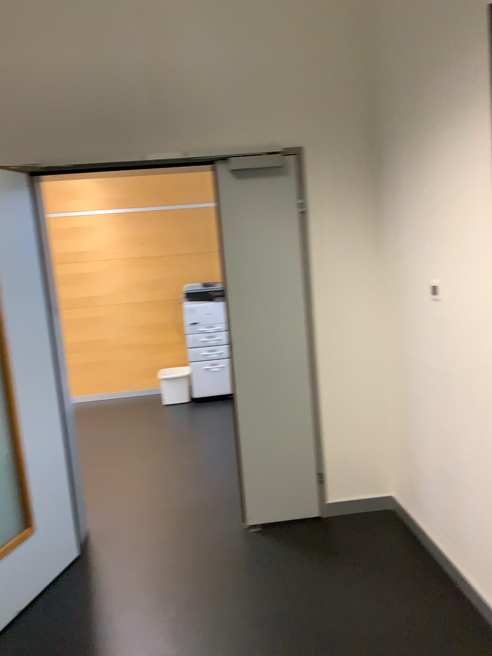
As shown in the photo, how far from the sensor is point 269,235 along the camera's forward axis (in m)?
2.89

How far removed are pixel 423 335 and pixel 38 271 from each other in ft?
6.26

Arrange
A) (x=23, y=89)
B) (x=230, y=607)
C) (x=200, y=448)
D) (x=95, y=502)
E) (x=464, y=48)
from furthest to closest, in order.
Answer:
1. (x=200, y=448)
2. (x=95, y=502)
3. (x=23, y=89)
4. (x=230, y=607)
5. (x=464, y=48)

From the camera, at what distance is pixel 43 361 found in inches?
111

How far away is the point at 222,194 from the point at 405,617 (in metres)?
2.10

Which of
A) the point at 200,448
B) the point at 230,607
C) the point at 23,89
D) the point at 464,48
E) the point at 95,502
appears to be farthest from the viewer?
the point at 200,448

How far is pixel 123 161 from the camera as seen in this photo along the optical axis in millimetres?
2748

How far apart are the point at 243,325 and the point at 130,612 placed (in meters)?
1.45

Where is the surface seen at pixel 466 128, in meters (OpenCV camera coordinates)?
(0.75, -0.65, 1.83)

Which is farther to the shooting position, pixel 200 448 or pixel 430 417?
pixel 200 448

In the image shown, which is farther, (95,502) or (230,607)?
(95,502)

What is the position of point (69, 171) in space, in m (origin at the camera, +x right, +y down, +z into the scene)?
(-0.88, -0.75, 2.74)

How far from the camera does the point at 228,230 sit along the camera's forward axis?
2863 mm

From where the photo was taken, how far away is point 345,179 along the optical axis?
2.92 m

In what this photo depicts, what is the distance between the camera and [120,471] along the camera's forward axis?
13.1 feet

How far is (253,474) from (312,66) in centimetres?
219

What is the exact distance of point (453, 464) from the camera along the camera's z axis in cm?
217

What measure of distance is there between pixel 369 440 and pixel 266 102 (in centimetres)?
192

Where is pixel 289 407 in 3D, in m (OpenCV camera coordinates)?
(0.25, 0.48, 3.01)

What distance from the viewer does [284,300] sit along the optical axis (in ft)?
9.64

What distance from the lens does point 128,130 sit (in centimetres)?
275

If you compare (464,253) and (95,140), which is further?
(95,140)

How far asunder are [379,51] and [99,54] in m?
1.36
